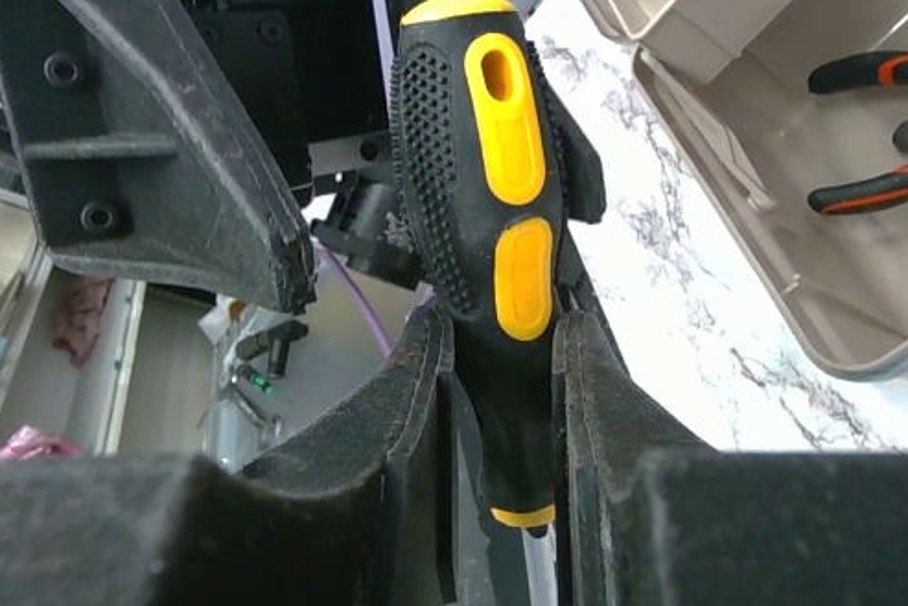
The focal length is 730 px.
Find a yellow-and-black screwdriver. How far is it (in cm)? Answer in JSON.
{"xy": [477, 161], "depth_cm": 12.0}
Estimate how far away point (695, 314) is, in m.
0.423
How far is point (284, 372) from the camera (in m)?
0.821
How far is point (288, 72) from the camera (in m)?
0.177
